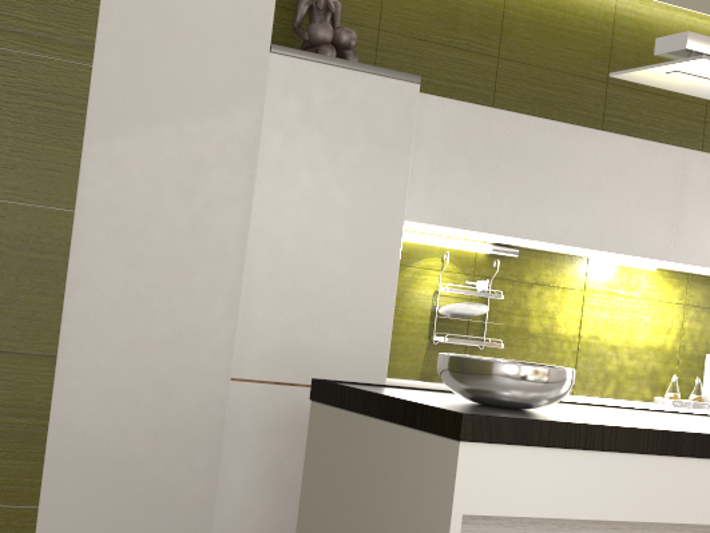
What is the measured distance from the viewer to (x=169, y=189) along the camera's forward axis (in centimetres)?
343

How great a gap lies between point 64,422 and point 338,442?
3.15 feet

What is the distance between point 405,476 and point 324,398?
0.41 meters

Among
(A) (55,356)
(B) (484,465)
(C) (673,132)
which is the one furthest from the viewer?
(C) (673,132)

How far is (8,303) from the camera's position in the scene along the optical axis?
10.5 feet

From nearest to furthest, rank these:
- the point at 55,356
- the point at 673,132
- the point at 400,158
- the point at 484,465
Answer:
1. the point at 484,465
2. the point at 55,356
3. the point at 400,158
4. the point at 673,132

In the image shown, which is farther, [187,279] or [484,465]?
[187,279]

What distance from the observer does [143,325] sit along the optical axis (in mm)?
3402

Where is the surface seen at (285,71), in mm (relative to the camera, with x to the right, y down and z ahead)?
(-212, -593, 3603)

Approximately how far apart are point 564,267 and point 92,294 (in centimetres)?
208

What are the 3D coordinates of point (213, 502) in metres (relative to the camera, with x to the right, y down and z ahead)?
(-0.42, 0.71, 3.52)

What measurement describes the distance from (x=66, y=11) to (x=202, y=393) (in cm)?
117

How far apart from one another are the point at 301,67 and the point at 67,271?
0.96 meters

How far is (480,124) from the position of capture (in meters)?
4.10

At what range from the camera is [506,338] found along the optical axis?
458 centimetres

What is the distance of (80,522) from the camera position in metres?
3.32

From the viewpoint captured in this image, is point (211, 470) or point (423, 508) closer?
point (423, 508)

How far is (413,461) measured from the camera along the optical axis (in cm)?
245

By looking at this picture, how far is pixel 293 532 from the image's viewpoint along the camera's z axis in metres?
3.65

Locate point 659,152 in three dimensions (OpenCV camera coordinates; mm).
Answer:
(1121, -419, 4476)

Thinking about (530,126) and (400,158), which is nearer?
(400,158)

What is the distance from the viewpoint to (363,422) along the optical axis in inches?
104

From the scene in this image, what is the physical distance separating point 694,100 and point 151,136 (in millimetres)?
2558
